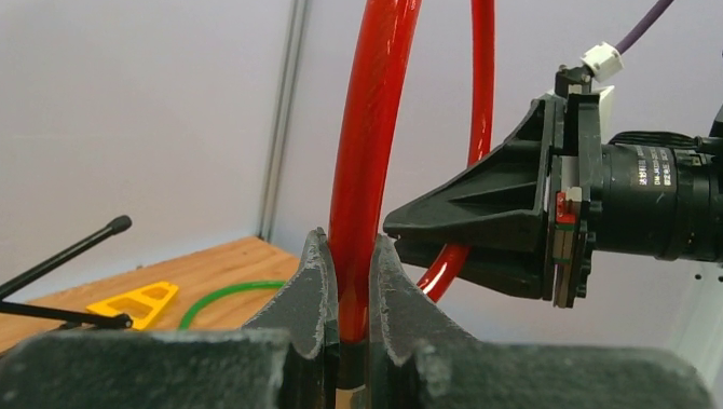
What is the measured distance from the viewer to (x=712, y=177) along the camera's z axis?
21.0cm

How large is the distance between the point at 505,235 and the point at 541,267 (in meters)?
0.028

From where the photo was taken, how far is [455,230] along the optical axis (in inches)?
8.94

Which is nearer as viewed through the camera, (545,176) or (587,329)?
(545,176)

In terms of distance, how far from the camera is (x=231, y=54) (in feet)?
2.810

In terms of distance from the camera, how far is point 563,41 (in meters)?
0.704

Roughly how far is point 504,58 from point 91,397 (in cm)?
80.7

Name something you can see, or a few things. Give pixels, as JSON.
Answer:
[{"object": "cable", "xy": [381, 87]}]

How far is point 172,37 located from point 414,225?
67.1 cm

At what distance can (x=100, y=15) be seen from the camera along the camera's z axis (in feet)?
2.116

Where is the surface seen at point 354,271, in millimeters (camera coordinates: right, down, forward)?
(-2, 16, 114)

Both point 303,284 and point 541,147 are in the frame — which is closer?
point 303,284

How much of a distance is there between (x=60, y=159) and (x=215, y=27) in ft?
1.096

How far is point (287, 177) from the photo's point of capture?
3.433ft

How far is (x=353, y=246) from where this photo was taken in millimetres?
115

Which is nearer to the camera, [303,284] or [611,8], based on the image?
[303,284]

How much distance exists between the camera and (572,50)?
700 mm

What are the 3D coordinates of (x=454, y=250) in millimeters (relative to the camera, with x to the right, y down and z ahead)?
(47, 23, 235)
